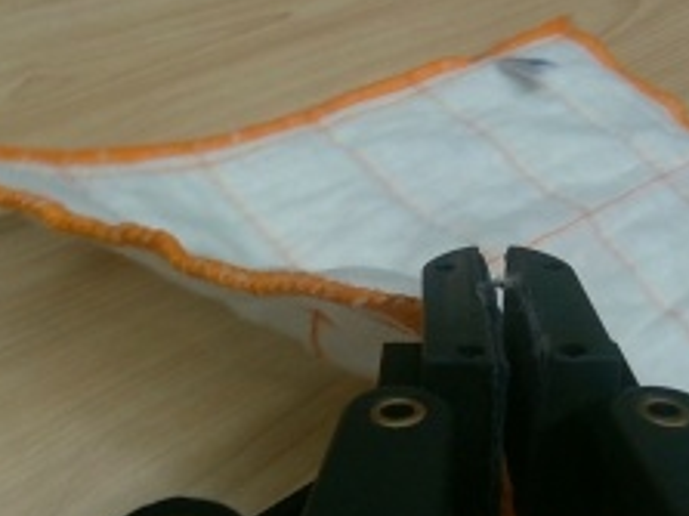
- Distance of the surface at (449, 152) from the lens?
- 24.8cm
- In this image, which is closer: the surface at (446, 372) or the surface at (684, 363)?
- the surface at (446, 372)
- Report the depth value at the surface at (452, 325).
- 8.7cm
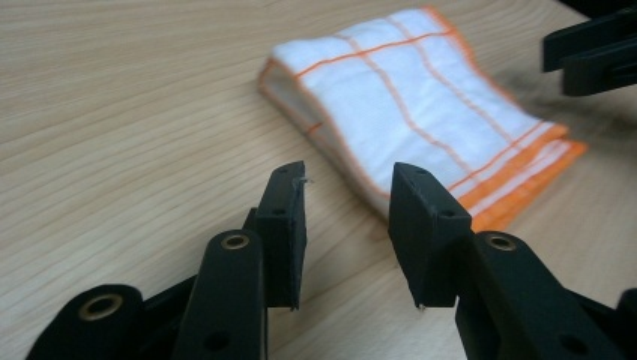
- Distance of the surface at (42, 102) from the lens?
- 14.7cm
- In this image, which is closer: the surface at (567, 282) or the surface at (466, 248)?
- the surface at (466, 248)
- Report the depth value at the surface at (483, 159).
- 15.7cm
